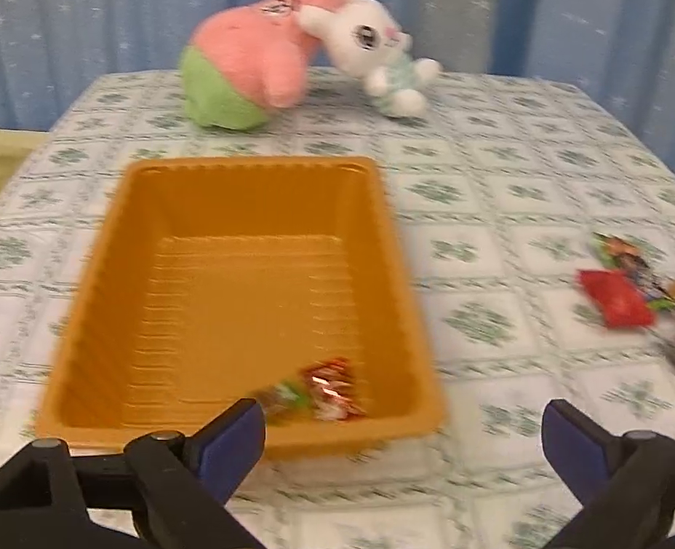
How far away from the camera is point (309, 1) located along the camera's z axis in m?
0.590

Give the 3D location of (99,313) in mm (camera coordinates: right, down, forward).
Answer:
(-154, 25, 326)

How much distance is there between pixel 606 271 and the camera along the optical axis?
417 mm

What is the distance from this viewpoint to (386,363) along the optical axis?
32.8cm

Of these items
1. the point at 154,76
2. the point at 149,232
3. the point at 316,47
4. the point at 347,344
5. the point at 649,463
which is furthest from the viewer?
the point at 154,76

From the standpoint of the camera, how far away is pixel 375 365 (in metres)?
0.346

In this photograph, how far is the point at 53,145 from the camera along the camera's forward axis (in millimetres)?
591

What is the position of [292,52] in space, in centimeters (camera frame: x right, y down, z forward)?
(-5.3, -24.2, 55.9)

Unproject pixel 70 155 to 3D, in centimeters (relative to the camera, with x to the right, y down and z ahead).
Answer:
(-31.8, -13.7, 57.4)

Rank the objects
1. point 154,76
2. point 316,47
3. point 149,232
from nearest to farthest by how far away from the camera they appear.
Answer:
point 149,232 → point 316,47 → point 154,76

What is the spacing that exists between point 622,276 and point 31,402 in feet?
1.526

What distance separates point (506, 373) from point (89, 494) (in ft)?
1.062

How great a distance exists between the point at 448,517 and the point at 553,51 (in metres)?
0.847

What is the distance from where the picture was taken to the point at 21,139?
1.013 meters

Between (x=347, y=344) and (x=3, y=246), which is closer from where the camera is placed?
(x=347, y=344)

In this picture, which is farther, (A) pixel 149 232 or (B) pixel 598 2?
(B) pixel 598 2

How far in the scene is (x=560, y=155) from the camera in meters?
0.621

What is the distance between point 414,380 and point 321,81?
1.950 feet

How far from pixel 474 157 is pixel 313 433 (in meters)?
0.431

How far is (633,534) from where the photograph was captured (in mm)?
60

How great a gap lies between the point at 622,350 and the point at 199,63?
0.520 m

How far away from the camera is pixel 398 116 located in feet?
2.143

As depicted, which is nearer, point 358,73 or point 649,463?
point 649,463
